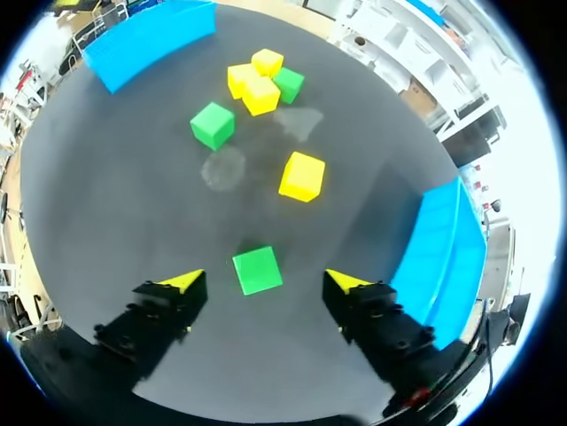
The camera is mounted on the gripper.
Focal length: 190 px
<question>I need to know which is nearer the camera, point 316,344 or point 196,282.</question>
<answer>point 196,282</answer>
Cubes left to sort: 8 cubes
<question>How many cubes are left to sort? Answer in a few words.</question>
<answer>8 cubes</answer>
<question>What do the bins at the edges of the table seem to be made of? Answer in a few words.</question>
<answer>Probably plastic</answer>
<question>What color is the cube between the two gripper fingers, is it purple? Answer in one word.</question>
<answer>Green</answer>
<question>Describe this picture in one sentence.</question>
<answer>A gripper with two black fingers reaches over a dark round table holding yellow and green cubes, with blue bins at its edges and a cluttered room behind.</answer>
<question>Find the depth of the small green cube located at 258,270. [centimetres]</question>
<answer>12.4 centimeters</answer>
